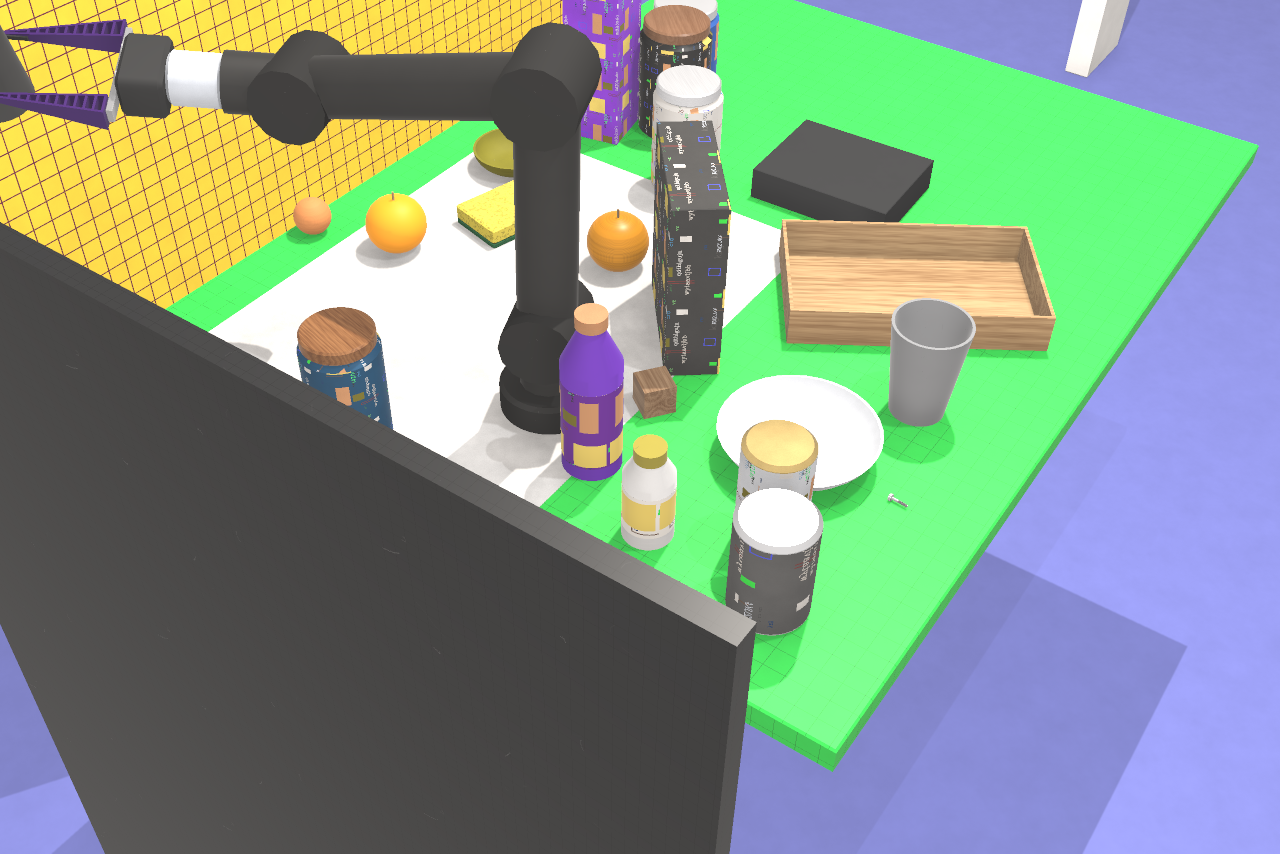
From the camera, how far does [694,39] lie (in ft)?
5.48

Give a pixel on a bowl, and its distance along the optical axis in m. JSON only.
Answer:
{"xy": [815, 409], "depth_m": 1.378}

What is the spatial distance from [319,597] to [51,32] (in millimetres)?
654

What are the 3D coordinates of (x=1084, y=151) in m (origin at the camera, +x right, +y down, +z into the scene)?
(0.566, -0.351, 1.769)

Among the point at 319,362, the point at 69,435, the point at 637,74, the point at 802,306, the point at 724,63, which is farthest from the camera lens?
the point at 724,63

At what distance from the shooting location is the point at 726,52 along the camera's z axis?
76.60 inches

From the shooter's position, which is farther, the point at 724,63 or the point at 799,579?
the point at 724,63

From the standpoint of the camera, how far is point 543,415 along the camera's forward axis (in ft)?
4.39

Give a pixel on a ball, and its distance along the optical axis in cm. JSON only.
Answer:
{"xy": [312, 215], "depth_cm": 157.2}

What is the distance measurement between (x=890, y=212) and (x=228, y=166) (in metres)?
0.85

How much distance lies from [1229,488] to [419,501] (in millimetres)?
2181

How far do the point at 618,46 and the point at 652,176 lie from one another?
161 mm

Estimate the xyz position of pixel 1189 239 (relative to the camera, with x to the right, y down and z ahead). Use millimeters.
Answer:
(644, -220, 1629)

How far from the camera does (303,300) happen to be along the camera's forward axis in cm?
151.0

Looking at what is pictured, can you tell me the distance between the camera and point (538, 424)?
1346 mm

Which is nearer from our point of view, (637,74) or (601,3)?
(601,3)

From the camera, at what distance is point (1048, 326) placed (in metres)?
1.45

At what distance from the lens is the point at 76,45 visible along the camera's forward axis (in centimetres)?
128.9

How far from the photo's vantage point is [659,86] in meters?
1.59
